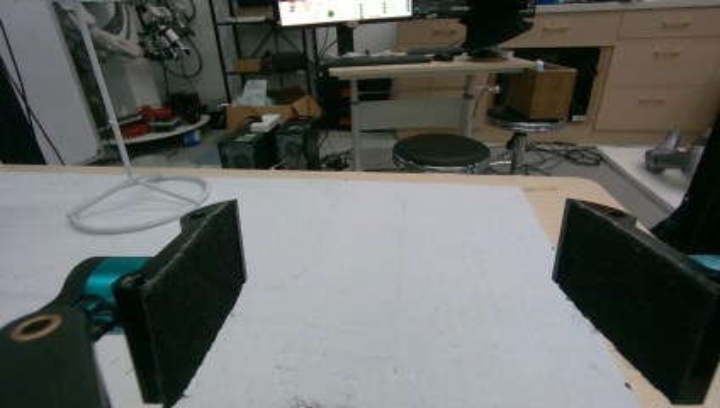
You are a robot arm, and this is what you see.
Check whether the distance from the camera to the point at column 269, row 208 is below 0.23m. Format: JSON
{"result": false}

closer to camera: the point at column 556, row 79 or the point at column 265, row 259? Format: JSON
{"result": "point at column 265, row 259"}

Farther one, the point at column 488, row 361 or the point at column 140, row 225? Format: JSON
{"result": "point at column 140, row 225"}

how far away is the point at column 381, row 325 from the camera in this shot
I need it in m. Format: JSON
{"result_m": 0.235}

